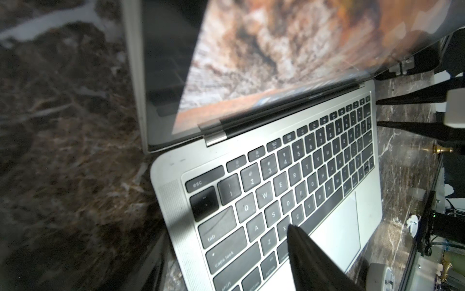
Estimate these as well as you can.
hmm, the keyboard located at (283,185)... left of my hand or right?
[A] left [B] right
[B]

In gripper terms, how much left/right and up/down until the tool tip points at the laptop?
[A] left 5 cm, up 2 cm [B] right 5 cm, up 2 cm
[B]

What's the approach-axis offset to the laptop from the fingertips?
[A] 3 cm [B] 4 cm [C] 2 cm [D] 6 cm
[D]

Depth to the keyboard, please.
[A] 24 cm [B] 5 cm [C] 8 cm [D] 14 cm
[D]

